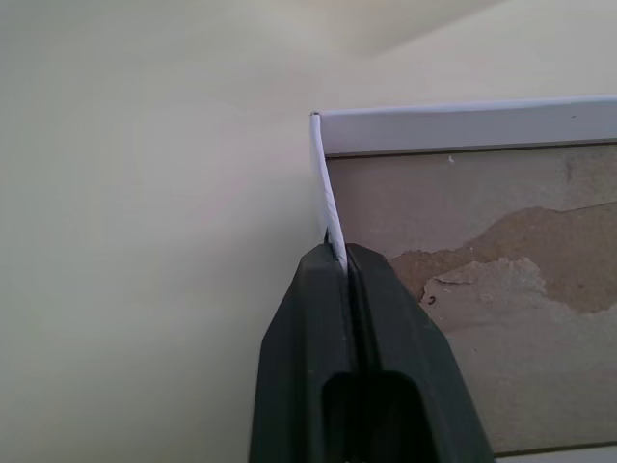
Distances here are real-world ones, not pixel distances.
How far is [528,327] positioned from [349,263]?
2.41 inches

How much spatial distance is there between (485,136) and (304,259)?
0.237 ft

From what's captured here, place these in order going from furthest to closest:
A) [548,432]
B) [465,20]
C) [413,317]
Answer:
[465,20]
[548,432]
[413,317]

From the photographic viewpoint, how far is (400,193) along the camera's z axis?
0.112 metres

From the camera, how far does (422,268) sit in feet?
0.344

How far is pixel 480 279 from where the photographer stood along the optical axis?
105 mm

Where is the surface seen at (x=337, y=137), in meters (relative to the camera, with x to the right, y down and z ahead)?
(0.010, -0.026, 0.107)

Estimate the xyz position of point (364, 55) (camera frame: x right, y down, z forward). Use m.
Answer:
(0.025, -0.072, 0.155)

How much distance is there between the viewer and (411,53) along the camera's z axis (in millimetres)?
154

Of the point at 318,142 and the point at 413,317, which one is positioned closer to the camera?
the point at 413,317

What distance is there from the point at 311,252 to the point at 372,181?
0.133 ft

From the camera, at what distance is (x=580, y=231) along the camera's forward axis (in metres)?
0.112

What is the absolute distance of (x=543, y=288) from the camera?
0.348ft

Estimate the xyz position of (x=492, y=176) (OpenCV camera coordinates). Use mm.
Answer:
(58, -17, 116)

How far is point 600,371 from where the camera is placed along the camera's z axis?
101mm

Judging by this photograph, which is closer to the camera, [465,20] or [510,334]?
[510,334]

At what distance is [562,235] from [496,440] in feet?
0.199

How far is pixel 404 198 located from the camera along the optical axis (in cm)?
11.2

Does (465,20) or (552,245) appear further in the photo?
(465,20)

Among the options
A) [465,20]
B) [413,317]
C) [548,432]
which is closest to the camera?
[413,317]

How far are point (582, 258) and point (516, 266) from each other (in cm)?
2.1

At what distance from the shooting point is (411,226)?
0.109 meters
